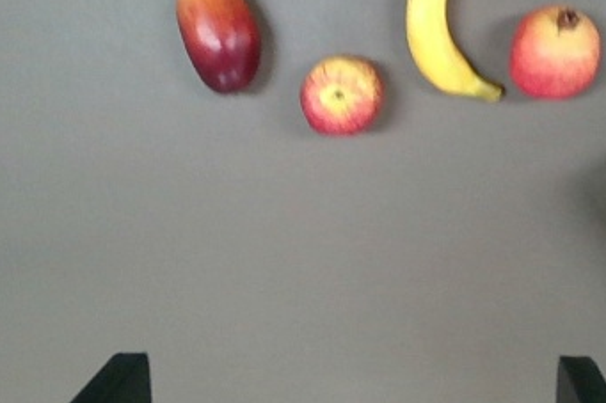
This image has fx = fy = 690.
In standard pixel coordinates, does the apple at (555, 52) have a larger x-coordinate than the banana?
yes
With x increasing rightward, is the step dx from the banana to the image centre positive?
no
